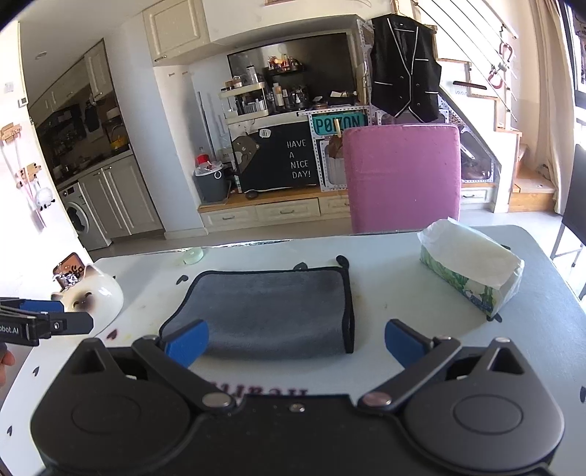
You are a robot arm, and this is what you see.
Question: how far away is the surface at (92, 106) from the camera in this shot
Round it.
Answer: 194 centimeters

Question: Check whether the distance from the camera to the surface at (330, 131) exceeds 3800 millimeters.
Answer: no

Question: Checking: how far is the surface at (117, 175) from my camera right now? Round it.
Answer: 200 centimeters

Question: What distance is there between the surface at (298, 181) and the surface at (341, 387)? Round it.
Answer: 179 centimeters

